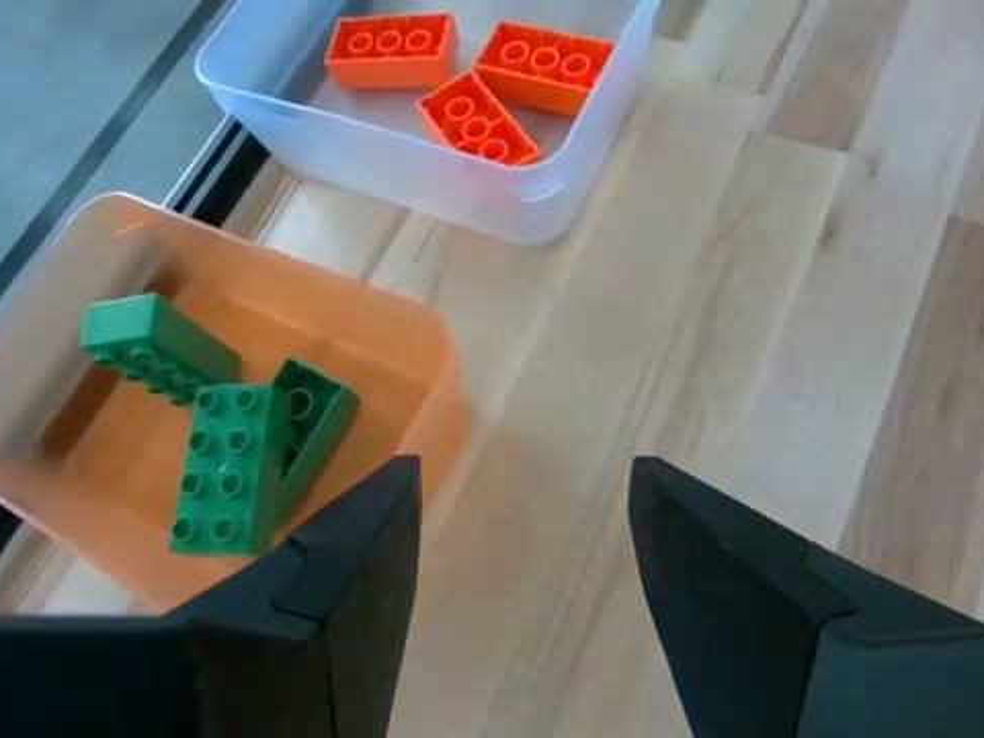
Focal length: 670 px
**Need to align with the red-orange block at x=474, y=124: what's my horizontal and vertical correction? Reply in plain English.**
Adjust 1.2cm to the left and 6.0cm up.

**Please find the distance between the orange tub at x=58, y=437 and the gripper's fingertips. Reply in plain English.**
Roughly 28.3cm.

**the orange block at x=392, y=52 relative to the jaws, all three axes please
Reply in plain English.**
Head 5.4cm to the left, 9.5cm up and 27.7cm forward.

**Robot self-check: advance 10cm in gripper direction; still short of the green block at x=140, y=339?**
yes

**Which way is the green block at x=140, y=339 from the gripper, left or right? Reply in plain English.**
Hmm, left.

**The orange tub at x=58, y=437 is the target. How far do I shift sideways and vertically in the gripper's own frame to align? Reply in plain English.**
Aligning the claw with the orange tub at x=58, y=437 in the tool frame takes 20.4cm to the left and 7.6cm down.

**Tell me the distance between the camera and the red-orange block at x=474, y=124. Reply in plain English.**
Around 30.9cm.

